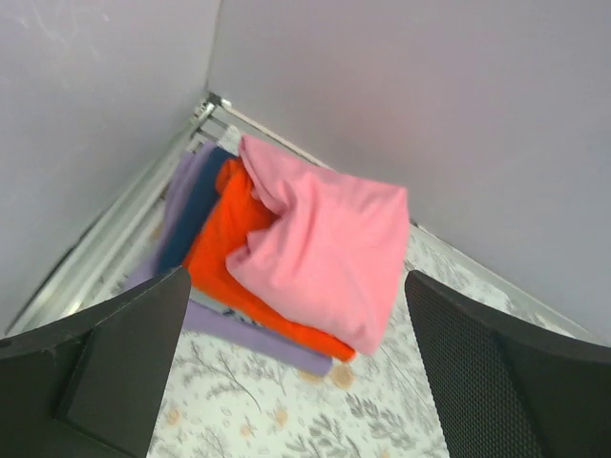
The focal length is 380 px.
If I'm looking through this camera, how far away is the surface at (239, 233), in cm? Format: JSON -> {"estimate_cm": 36.3}
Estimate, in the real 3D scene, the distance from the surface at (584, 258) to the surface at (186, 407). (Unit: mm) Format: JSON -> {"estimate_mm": 537}
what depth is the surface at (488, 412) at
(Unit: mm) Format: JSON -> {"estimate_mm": 84}
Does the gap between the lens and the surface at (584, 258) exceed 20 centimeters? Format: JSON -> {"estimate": true}
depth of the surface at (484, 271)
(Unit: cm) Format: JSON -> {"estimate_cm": 59.9}
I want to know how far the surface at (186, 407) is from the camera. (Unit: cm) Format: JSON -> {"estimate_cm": 39.1}
